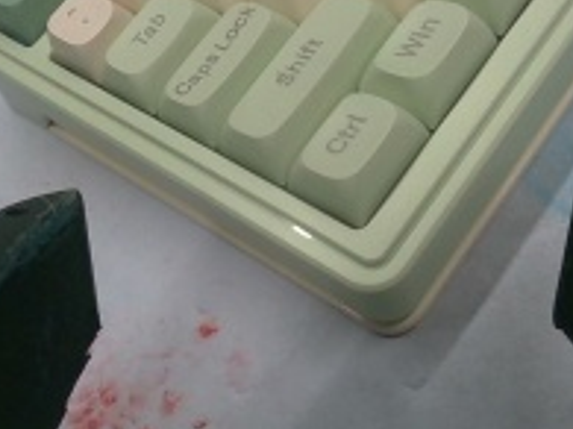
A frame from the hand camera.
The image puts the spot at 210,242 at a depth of 15.2 cm.
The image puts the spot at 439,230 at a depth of 11.3 cm.
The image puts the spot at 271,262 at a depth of 13.9 cm.
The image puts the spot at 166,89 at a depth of 13.6 cm.
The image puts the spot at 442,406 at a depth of 11.5 cm.
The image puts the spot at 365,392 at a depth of 12.2 cm.
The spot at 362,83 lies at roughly 12.5 cm from the camera.
